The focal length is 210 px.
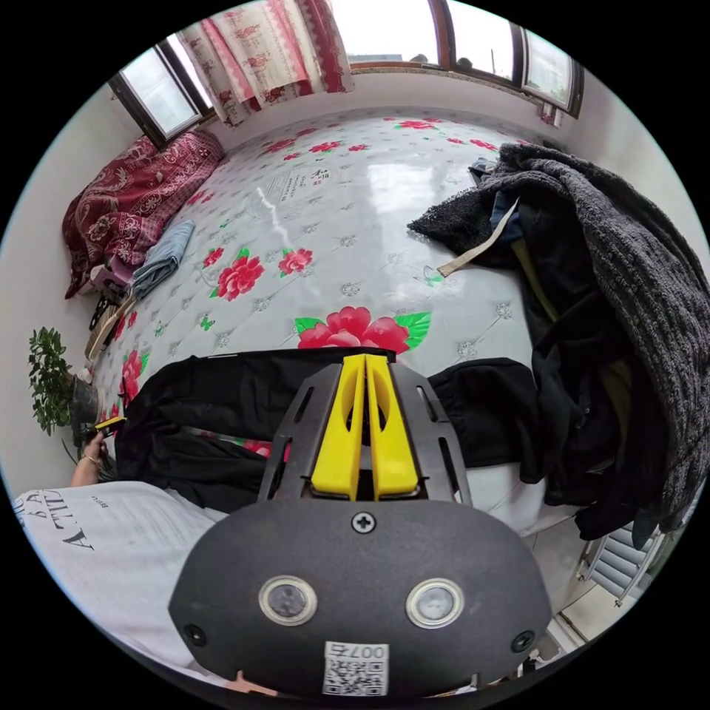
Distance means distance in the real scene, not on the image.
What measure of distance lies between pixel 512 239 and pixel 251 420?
60.9 cm

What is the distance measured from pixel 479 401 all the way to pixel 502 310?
18.3 centimetres

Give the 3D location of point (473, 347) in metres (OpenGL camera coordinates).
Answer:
(0.197, 0.028, -0.318)

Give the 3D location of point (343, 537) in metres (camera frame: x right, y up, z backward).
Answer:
(-0.003, -0.043, -0.041)

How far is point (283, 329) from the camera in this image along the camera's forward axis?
0.38m

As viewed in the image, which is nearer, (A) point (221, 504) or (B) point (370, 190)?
(A) point (221, 504)

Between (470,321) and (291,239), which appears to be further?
(291,239)

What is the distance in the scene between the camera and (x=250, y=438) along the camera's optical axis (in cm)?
33.5

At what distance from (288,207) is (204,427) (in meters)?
0.62

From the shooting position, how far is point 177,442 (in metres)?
0.34

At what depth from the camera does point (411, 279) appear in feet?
1.21

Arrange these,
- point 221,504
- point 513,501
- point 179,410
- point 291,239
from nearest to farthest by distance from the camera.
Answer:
1. point 513,501
2. point 221,504
3. point 179,410
4. point 291,239

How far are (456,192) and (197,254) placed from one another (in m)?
0.84

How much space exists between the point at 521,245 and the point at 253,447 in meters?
0.64

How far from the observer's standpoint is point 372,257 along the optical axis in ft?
1.31

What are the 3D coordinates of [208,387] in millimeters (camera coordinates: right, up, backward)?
(-316, -50, -376)

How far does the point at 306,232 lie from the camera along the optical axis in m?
0.45

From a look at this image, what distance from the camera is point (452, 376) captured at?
28.7cm

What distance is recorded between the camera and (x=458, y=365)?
29.3 cm

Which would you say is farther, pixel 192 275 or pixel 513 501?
pixel 192 275

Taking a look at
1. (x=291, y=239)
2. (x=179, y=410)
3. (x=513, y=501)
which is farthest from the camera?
(x=291, y=239)

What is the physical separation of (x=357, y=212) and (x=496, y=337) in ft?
1.42

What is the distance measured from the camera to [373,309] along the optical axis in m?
0.36
